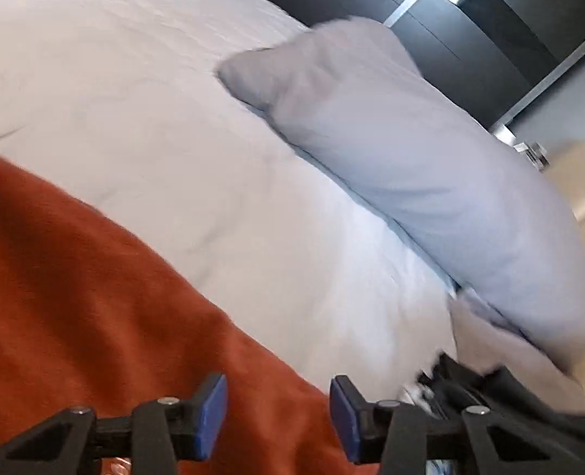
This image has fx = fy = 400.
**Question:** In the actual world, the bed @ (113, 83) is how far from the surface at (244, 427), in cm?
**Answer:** Around 48.2 centimeters.

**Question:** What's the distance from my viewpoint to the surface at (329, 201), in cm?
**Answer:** Around 64.8 centimeters.

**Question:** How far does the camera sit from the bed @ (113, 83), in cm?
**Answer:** Around 50.2 centimeters.

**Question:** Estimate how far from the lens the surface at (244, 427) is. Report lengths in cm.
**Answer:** Around 24.3 centimeters.

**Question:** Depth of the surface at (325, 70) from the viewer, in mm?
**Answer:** Around 761 millimeters.

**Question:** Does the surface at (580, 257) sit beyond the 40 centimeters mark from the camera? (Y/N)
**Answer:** Y.

